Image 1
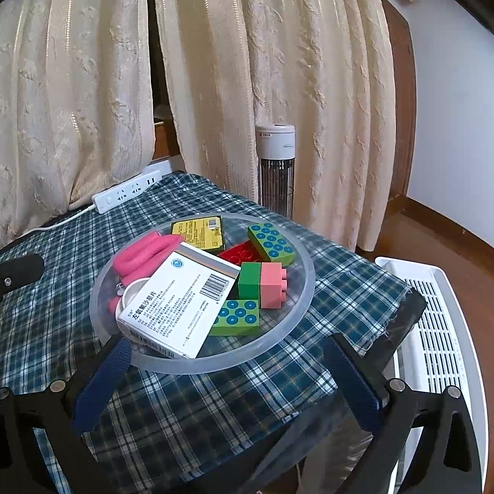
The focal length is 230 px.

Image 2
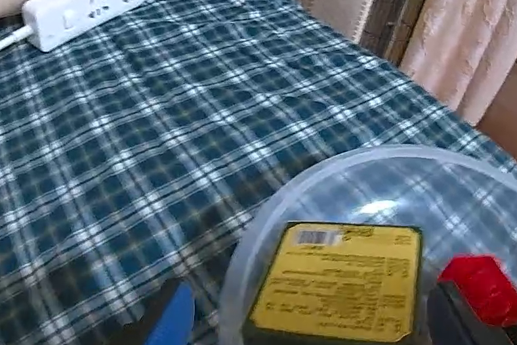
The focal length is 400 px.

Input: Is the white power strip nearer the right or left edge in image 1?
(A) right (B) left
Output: (B) left
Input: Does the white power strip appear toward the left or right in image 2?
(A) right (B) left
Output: (B) left
